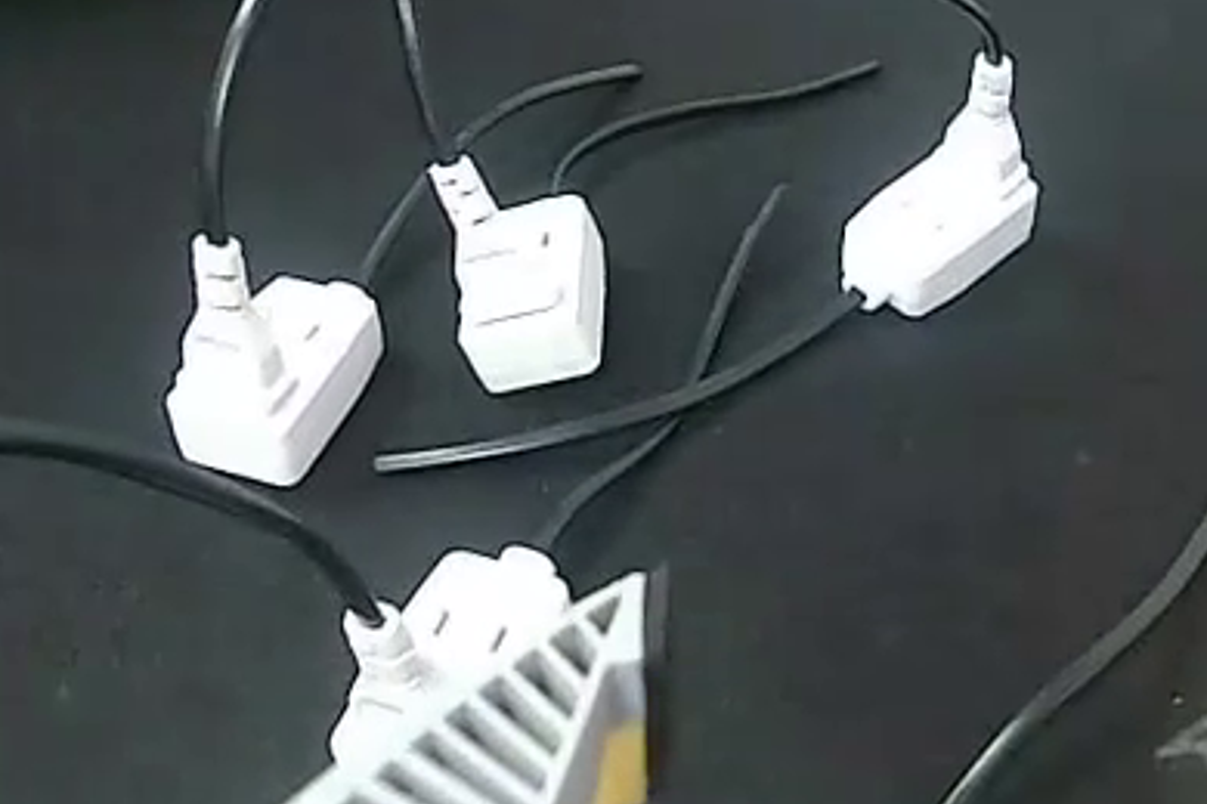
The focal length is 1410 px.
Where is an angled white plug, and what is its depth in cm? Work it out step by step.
Location: (960, 211)
Endpoints: (878, 307), (1017, 130)
Size in the image = sqrt((1017 - 878)^2 + (307 - 130)^2) = 225 px
True size ≈ 5.9 cm
Depth = focal length * true size / size in the image = 1410 * 5.9 / 225 = 37.0 cm
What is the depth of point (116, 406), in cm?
32.6
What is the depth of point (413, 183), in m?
0.380
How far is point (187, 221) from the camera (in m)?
0.368
